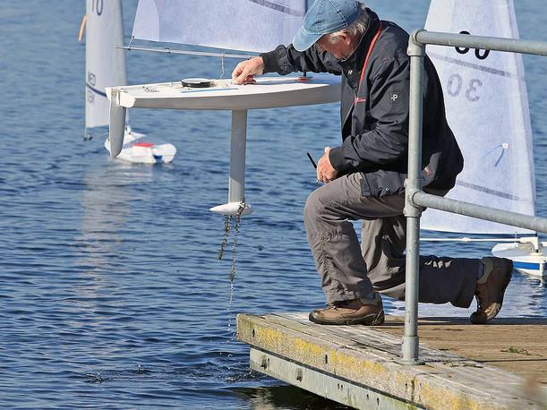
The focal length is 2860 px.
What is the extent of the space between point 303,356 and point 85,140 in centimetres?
2442

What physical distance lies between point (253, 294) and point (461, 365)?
9776 mm

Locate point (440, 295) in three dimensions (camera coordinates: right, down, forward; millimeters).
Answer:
(824, 450, 14149)

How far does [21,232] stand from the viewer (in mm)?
26468

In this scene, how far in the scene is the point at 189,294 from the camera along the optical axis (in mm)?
22250

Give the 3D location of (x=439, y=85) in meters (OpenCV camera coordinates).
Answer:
(0.75, -0.54, 13.02)

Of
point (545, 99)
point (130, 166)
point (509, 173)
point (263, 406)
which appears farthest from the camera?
point (545, 99)

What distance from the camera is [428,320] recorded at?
48.9 ft

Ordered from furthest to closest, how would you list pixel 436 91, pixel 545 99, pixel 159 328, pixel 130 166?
pixel 545 99
pixel 130 166
pixel 159 328
pixel 436 91

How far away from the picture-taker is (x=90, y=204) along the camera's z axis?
3009 cm

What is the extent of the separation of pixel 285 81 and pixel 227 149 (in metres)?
19.2

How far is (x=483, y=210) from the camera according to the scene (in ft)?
36.8

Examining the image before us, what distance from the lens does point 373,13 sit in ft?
43.4

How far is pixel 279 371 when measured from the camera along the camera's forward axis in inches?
575

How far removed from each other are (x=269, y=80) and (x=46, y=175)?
14.4 meters

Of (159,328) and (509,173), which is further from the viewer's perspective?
(509,173)

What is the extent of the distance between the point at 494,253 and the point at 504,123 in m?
1.53

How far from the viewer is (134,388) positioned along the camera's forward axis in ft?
54.5

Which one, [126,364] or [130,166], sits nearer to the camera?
[126,364]

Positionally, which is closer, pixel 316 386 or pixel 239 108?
pixel 316 386

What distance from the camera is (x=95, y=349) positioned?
1853 cm

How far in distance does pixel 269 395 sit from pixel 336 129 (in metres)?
25.9

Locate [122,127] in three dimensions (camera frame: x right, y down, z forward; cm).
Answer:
(-105, -54, 1987)
